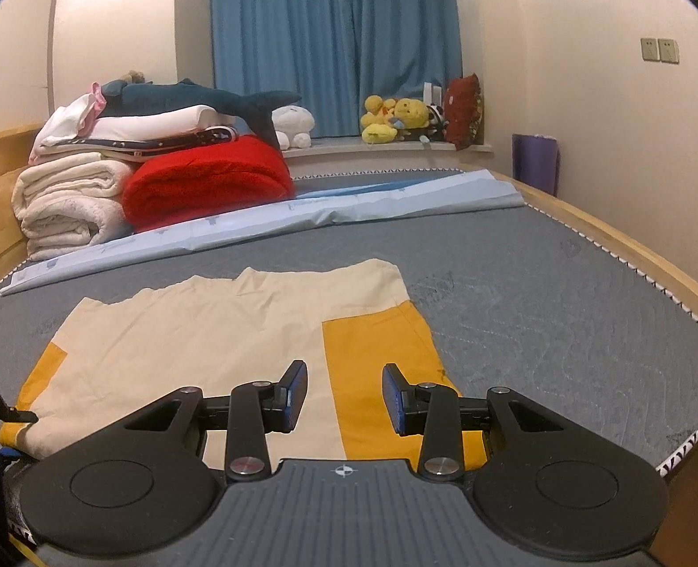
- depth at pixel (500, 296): 49.8 centimeters
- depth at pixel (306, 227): 84.8 centimeters
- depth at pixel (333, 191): 115.1 centimeters
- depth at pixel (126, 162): 92.4 centimeters
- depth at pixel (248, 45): 164.3 centimeters
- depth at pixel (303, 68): 175.8 centimeters
